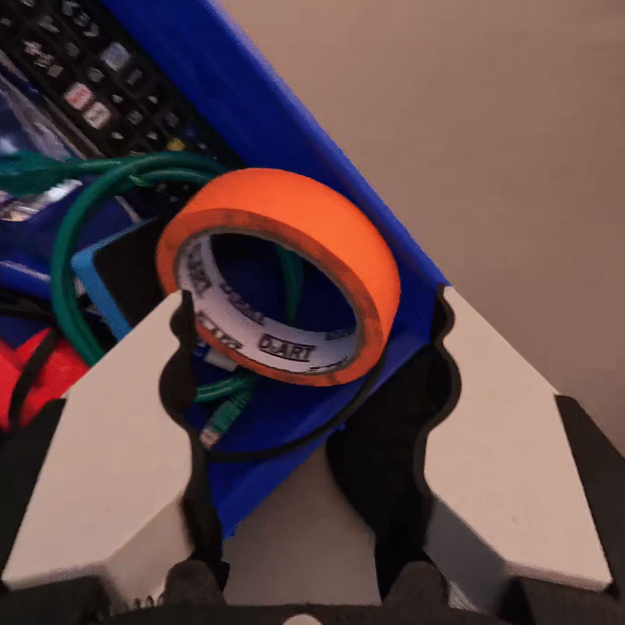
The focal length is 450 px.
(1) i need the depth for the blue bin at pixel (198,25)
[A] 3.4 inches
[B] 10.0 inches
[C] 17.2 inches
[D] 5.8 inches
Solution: D
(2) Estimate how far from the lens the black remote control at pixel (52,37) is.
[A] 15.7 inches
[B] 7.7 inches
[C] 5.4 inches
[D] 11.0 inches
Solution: B
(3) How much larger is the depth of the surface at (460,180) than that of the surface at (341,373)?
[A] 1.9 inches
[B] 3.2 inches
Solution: B
